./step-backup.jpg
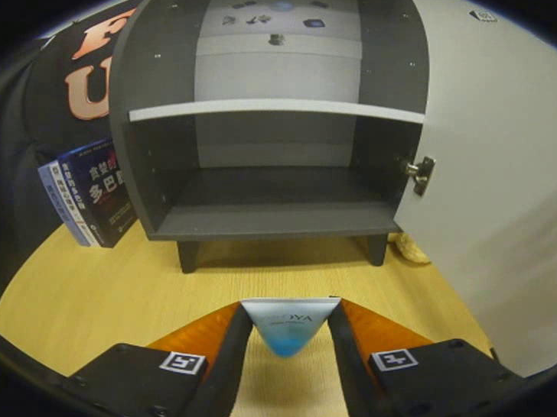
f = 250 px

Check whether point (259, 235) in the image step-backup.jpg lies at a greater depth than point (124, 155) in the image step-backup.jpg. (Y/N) Y
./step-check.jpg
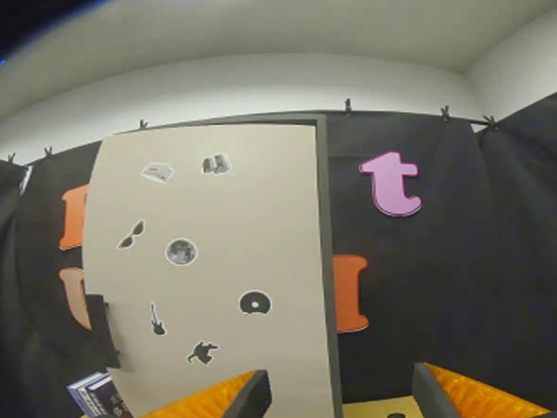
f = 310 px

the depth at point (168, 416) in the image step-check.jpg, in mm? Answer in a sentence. The distance from the camera to point (168, 416) in the image step-check.jpg is 86 millimeters.
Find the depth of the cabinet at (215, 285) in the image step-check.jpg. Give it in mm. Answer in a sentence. Relative to the camera, the cabinet at (215, 285) in the image step-check.jpg sits at a depth of 411 millimeters.
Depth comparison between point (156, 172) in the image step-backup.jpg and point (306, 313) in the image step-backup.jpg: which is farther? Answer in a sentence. Between point (156, 172) in the image step-backup.jpg and point (306, 313) in the image step-backup.jpg, the one lying at greater depth is point (156, 172) in the image step-backup.jpg.
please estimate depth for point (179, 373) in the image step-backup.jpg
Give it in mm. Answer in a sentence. Seen from the camera, point (179, 373) in the image step-backup.jpg lies at a depth of 64 millimeters.
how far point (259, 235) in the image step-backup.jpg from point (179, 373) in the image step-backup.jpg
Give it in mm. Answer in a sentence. Measured point to point, point (259, 235) in the image step-backup.jpg and point (179, 373) in the image step-backup.jpg are 280 millimeters apart.
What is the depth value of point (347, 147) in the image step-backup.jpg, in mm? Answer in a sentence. From the lens, point (347, 147) in the image step-backup.jpg is about 580 millimeters away.
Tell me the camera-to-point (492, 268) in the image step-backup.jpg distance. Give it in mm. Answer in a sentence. Relative to the camera, point (492, 268) in the image step-backup.jpg sits at a depth of 172 millimeters.
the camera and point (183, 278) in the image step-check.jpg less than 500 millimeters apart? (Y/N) Y
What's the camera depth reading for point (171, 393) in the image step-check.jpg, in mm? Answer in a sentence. The range from the camera to point (171, 393) in the image step-check.jpg is 382 millimeters.
